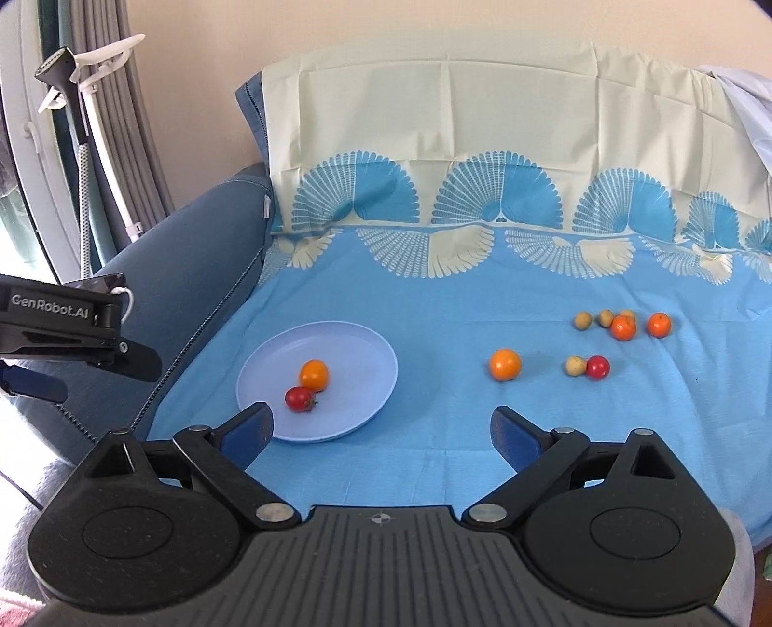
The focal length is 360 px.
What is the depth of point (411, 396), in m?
0.40
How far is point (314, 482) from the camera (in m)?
0.32
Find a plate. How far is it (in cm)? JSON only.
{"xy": [377, 347], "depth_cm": 44.6}
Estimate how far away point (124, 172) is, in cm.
75.2
